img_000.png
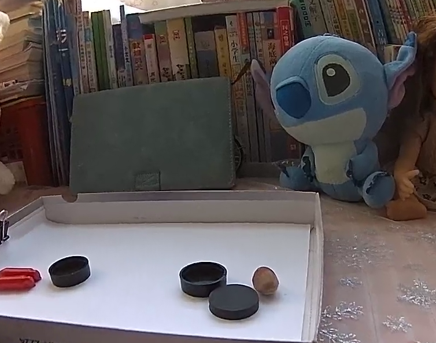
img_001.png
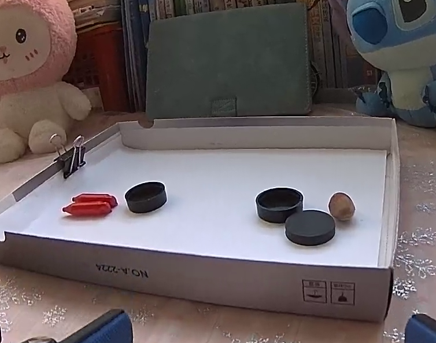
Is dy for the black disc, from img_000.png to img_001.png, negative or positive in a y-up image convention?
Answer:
Positive.
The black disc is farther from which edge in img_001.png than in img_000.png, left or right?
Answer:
Left.
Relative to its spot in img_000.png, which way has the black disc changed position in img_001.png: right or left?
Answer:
Right.
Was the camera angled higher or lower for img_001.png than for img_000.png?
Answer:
Lower.
